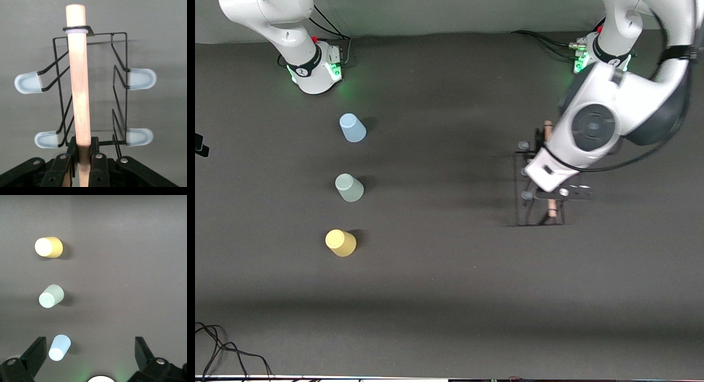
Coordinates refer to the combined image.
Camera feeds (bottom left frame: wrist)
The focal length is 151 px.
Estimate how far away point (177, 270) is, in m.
0.551
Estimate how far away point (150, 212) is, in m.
0.505
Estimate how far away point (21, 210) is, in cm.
52.3
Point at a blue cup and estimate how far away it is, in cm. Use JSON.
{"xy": [60, 347], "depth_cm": 57.1}
